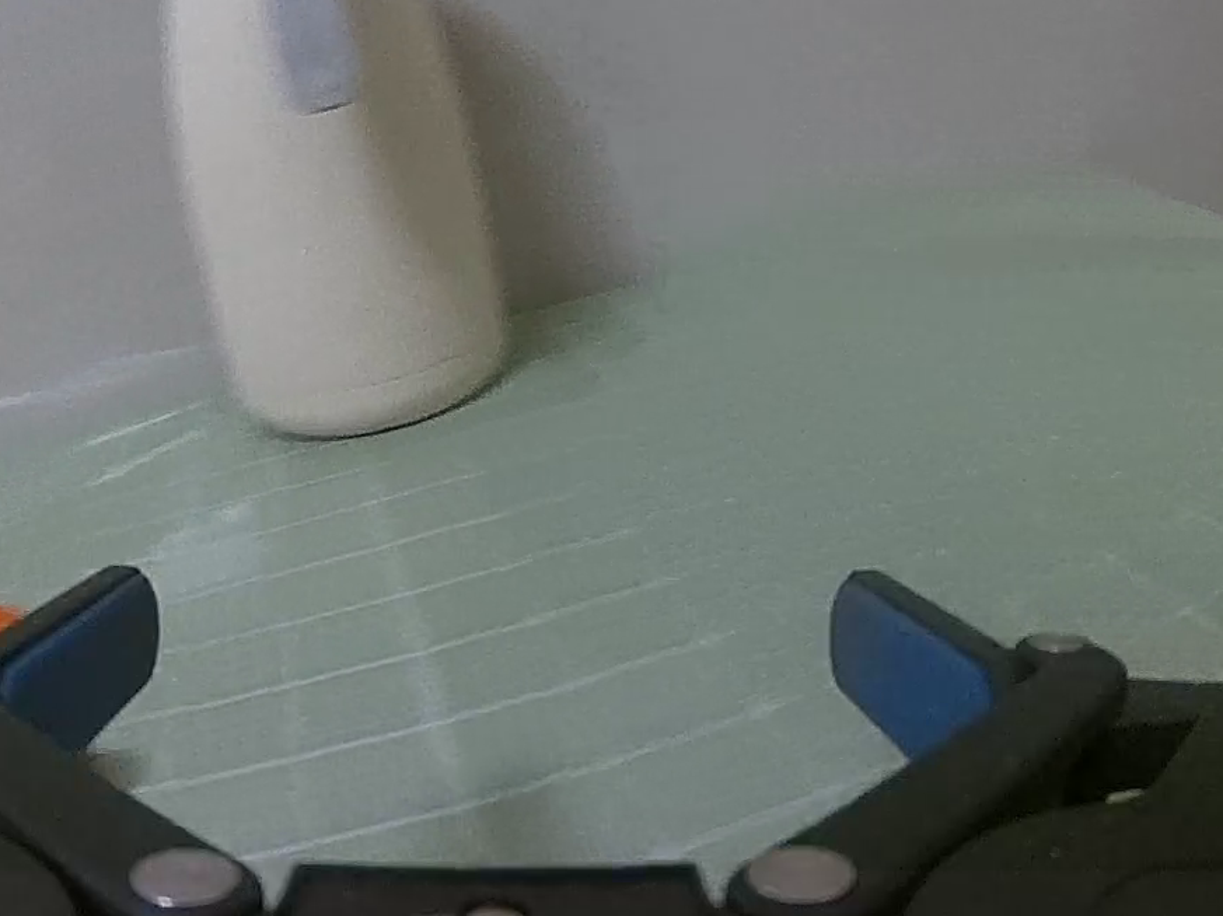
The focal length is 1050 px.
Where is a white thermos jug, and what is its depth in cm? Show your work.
Pixel: (331, 193)
Edges: (174, 145), (454, 80)
Size in the image = √((454 − 174)² + (145 − 80)²) = 287 px
True size ≈ 12.0 cm
Distance = focal length × true size ÷ size in the image = 1050 × 12.0 ÷ 287 = 43.9 cm
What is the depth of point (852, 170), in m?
0.585
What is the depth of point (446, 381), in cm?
43.8
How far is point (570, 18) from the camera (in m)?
0.534
